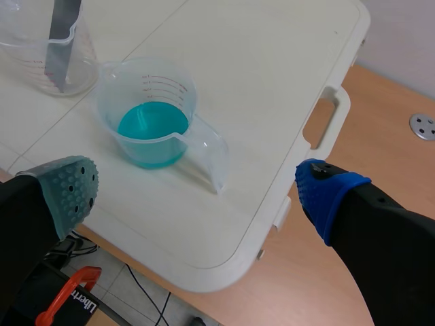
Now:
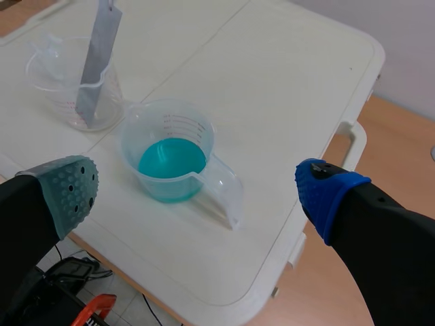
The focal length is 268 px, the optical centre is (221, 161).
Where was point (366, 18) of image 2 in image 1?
out of view
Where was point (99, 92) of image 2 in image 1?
[70, 54]
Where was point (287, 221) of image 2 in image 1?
[272, 184]
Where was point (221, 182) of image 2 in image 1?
[205, 144]
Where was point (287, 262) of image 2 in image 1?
[272, 225]
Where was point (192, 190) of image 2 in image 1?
[175, 155]
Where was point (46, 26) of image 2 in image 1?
out of view
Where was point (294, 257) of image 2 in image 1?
[279, 220]
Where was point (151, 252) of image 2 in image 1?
[135, 219]
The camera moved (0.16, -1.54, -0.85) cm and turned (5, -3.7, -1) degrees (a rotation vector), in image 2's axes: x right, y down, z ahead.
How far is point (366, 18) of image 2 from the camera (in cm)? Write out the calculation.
In image 1: out of view, so can't triangulate
Estimated depth ≈ 56.6 cm
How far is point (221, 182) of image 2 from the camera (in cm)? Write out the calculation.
In image 1: (205, 144)
Lens distortion: small
Without the rotation = (205, 144) rotated by (-5, 3.7, 1) degrees = (222, 167)
Disparity in y = 167 - 182 = -15 px
Pixels from centre = 167 - 161 = 6 px
Depth = (focal length * move down - pixels from centre * move ahead) / disparity = (268 * (-1.54) - 6 * (-0.85)) / (-15) = (-412.72 - (-5.1)) / (-15) = -407.62 / (-15) = 27.2 cm
